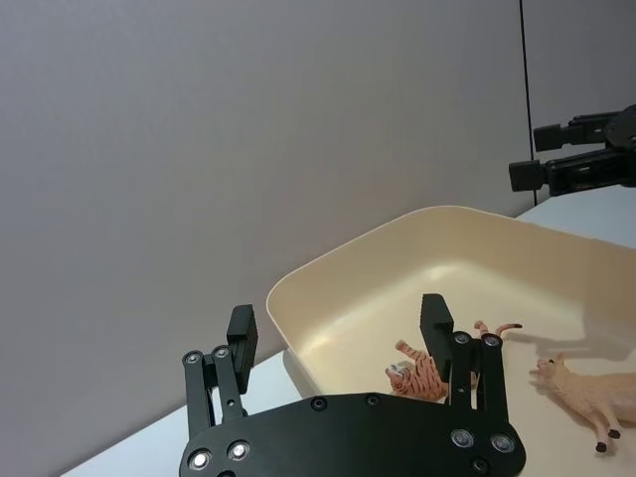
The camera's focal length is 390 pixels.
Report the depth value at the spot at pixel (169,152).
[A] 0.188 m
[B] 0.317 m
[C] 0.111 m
[B] 0.317 m

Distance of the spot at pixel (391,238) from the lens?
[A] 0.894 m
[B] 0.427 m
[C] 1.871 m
[B] 0.427 m

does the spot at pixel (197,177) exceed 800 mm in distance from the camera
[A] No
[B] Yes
[A] No

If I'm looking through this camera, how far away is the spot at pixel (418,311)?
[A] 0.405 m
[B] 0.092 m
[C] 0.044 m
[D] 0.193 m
[A] 0.405 m

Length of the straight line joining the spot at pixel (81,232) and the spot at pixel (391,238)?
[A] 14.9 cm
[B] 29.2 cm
[B] 29.2 cm

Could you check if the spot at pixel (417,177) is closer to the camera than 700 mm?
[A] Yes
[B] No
[A] Yes

